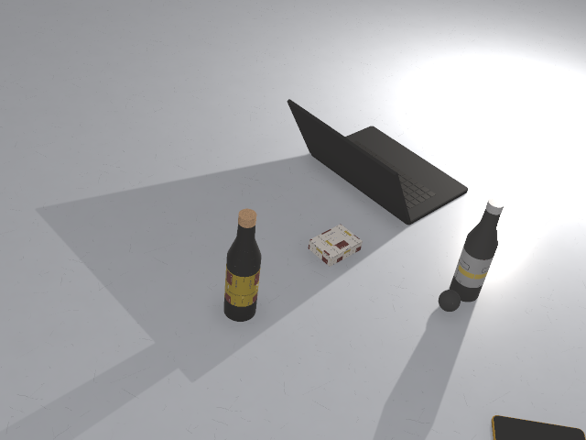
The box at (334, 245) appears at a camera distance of 4.8 feet.
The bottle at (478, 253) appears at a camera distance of 4.4 feet.
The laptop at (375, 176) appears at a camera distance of 4.9 feet.
